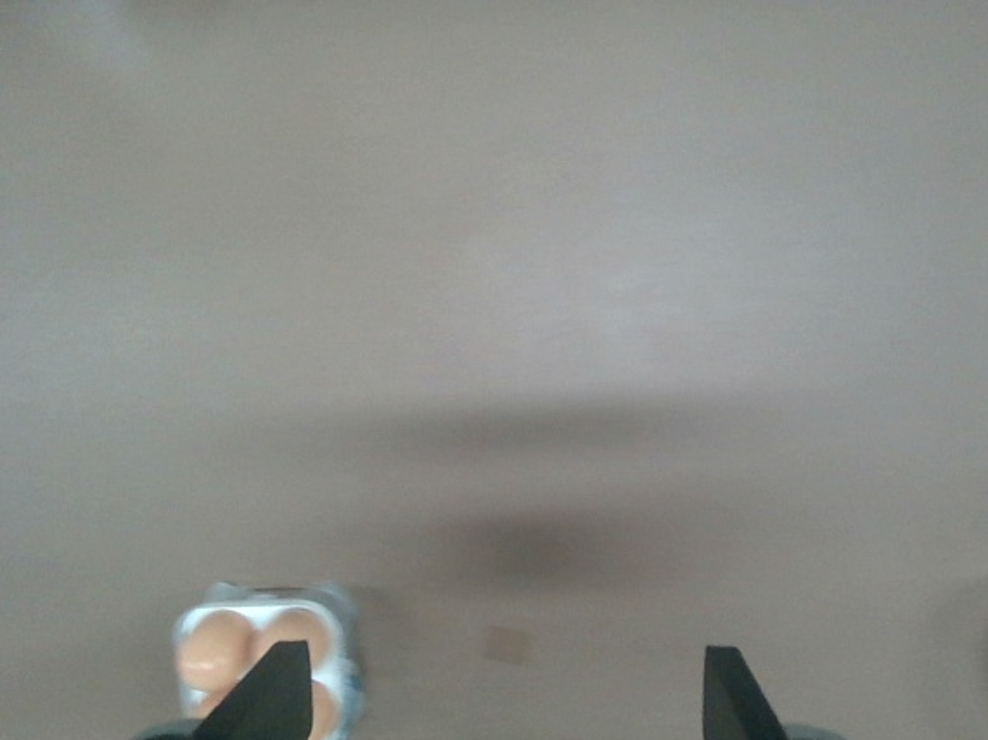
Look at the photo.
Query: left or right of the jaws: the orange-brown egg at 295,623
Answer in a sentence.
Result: I'm going with left.
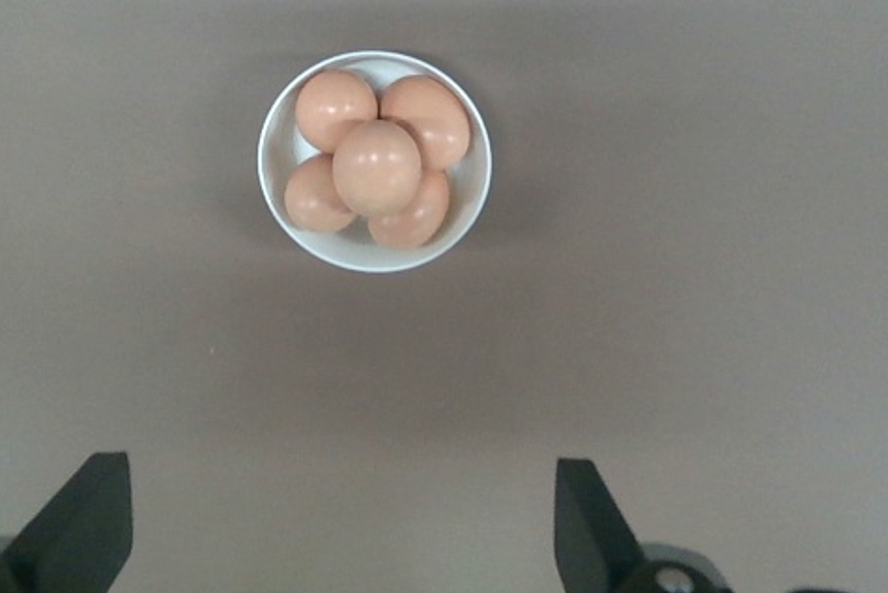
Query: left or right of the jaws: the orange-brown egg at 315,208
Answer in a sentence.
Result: I'm going with left.
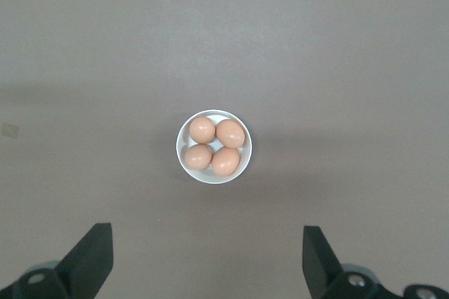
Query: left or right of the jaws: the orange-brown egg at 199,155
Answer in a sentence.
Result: I'm going with left.
